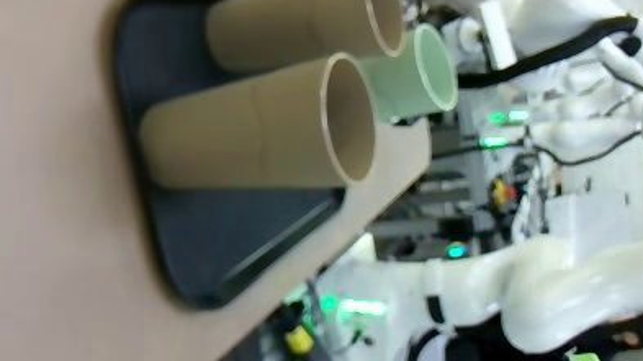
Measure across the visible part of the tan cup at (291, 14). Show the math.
Actual size ≈ 16.8 cm
Endpoints: (207, 25), (400, 2)
Size in the image = √((400 − 207)² + (25 − 2)²) = 194 px
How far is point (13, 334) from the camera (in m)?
0.303
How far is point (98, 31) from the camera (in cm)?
39.1
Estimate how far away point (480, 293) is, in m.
0.924
